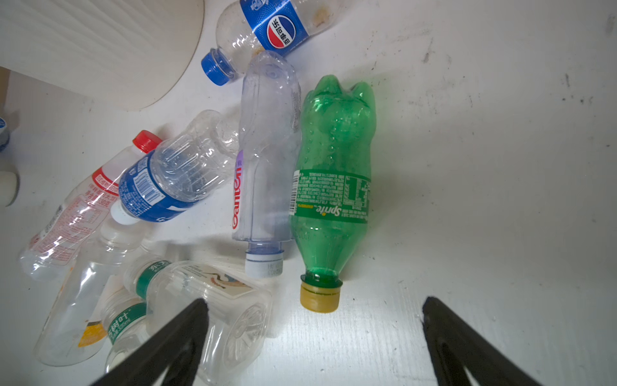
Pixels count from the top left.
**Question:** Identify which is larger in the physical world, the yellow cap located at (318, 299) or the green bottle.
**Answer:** The green bottle.

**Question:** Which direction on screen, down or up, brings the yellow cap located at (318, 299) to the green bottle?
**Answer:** Up.

